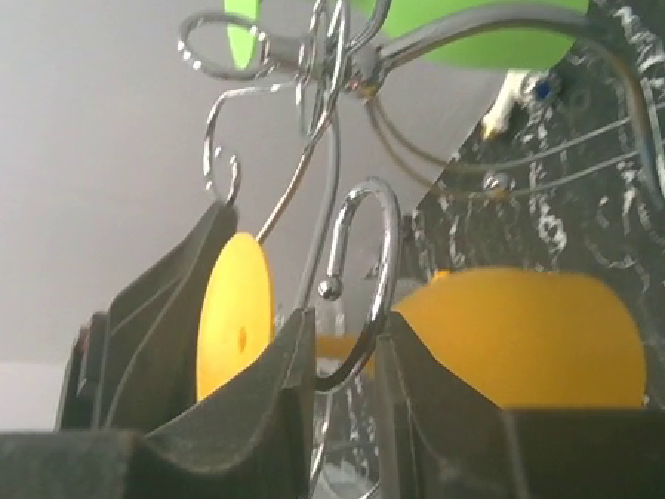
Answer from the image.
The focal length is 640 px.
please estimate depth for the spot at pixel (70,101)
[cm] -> Approx. 62.9 centimeters.
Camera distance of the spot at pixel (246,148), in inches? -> Approx. 27.6 inches.
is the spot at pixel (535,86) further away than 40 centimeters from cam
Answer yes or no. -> Yes.
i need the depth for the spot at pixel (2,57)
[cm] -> Approx. 58.1 centimeters.
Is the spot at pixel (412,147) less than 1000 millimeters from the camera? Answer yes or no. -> Yes.
